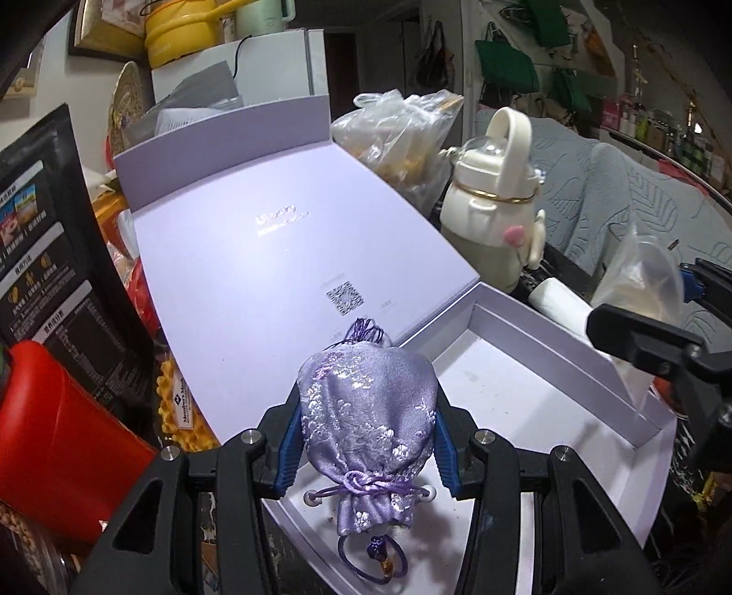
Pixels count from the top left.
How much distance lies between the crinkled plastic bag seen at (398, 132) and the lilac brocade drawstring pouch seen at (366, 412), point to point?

~278 millimetres

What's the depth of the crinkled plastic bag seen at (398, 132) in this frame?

~253 millimetres

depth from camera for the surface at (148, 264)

~155 millimetres

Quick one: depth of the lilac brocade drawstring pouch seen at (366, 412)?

~88 millimetres

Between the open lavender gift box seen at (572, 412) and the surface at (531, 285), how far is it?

~173 millimetres

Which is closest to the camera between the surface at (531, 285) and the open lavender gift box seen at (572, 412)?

the open lavender gift box seen at (572, 412)

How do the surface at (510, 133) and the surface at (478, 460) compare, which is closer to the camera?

the surface at (478, 460)

